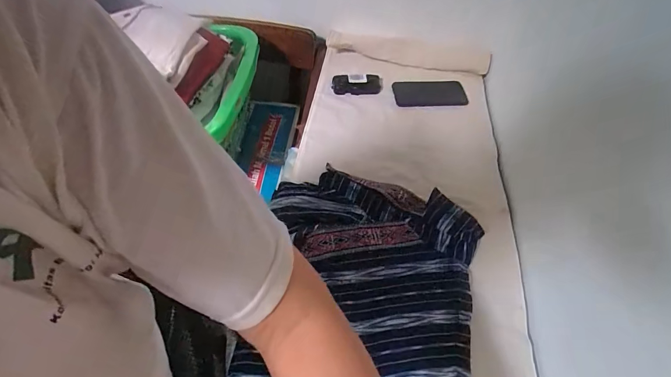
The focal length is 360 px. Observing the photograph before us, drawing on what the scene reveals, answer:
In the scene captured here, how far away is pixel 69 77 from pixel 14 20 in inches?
1.02

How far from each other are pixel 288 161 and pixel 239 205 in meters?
0.47

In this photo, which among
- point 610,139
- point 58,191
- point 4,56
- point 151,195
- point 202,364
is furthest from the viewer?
point 610,139

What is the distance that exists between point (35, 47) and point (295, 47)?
2.612 feet

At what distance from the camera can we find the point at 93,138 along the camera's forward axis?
16.9cm

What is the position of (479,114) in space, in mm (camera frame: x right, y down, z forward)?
(299, -154, 739)

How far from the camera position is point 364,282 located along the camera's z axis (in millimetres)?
544

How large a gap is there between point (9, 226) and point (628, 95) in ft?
1.99

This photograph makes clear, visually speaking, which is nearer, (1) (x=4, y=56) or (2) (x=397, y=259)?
(1) (x=4, y=56)

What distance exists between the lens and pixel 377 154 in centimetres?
71.4

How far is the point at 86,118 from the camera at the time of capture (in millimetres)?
165

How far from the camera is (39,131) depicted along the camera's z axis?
15.2cm

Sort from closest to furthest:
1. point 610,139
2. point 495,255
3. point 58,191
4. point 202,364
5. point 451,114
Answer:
point 58,191
point 202,364
point 610,139
point 495,255
point 451,114

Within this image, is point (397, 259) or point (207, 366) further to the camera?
point (397, 259)

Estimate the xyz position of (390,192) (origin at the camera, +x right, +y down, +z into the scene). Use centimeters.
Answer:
(9.5, 0.7, 61.6)

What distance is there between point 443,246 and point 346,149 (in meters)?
0.28

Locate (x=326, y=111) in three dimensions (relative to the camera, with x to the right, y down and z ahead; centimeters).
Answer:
(-2.0, -17.4, 80.1)

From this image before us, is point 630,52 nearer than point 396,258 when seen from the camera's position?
Yes

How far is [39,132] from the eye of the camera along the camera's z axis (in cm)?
15.2

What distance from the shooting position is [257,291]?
23.1cm

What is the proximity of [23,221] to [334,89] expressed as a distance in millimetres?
709

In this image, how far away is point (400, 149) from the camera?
708 millimetres

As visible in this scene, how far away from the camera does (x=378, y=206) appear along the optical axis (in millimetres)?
599
